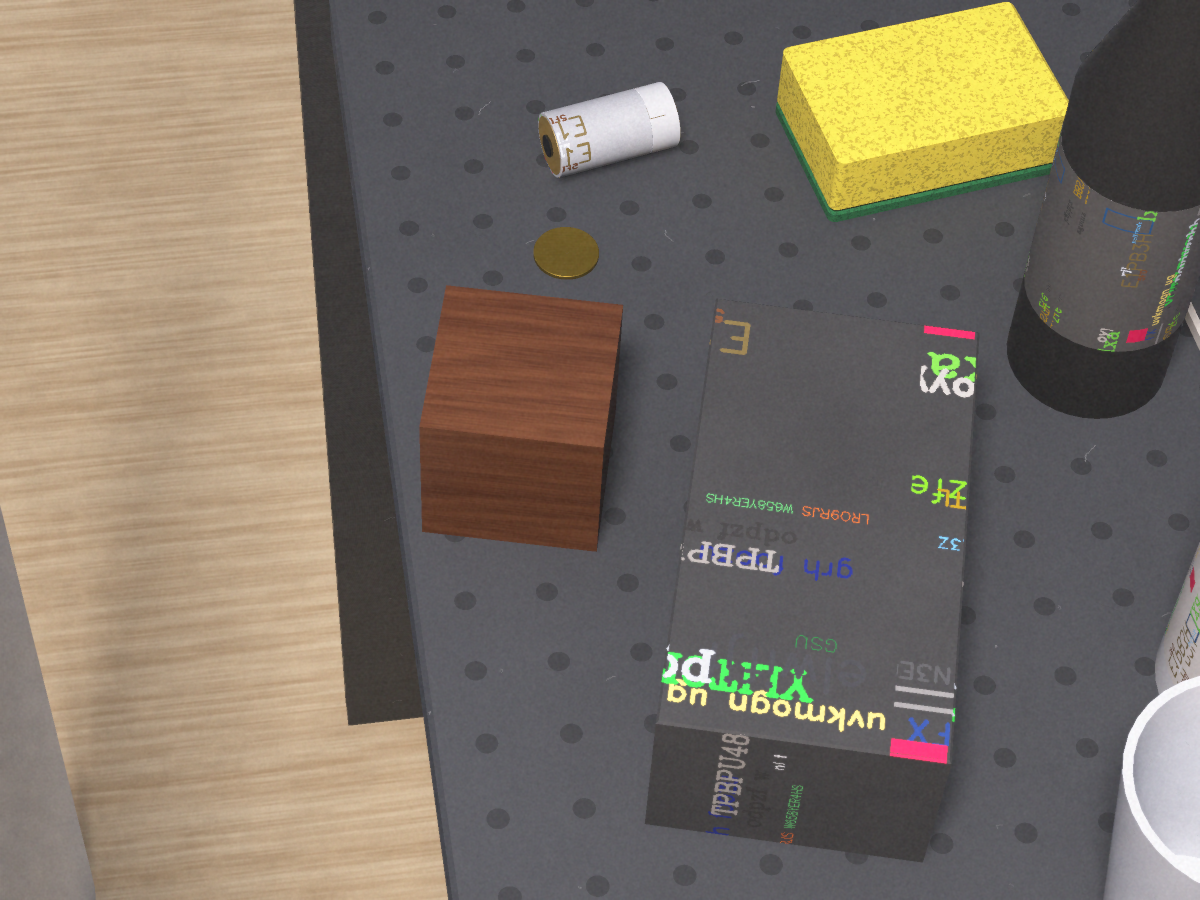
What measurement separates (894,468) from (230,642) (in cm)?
100.7

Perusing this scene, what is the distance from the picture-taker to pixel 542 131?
1.039m

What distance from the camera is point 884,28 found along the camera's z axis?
1047 millimetres

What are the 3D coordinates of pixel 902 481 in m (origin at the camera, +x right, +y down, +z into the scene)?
(0.100, 0.010, 0.881)

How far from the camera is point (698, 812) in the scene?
865 millimetres

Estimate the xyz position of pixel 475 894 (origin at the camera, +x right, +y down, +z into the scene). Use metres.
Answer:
(-0.040, 0.143, 0.860)

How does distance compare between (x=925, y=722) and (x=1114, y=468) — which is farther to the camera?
(x=1114, y=468)

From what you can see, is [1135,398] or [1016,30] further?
[1016,30]

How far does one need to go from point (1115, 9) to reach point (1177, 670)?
0.337m

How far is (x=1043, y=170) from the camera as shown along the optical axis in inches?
41.33

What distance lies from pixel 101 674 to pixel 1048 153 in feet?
3.128

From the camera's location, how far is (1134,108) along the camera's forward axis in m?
0.866

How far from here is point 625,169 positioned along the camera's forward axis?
1.047 metres

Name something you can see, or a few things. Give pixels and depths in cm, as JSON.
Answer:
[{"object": "cube", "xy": [519, 418], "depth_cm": 89.6}, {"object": "box", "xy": [819, 584], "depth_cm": 85.6}]

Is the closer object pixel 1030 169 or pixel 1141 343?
pixel 1141 343

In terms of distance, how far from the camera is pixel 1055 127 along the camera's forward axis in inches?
40.56

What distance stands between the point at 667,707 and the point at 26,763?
62.6 cm

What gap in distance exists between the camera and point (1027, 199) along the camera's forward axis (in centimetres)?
104.6
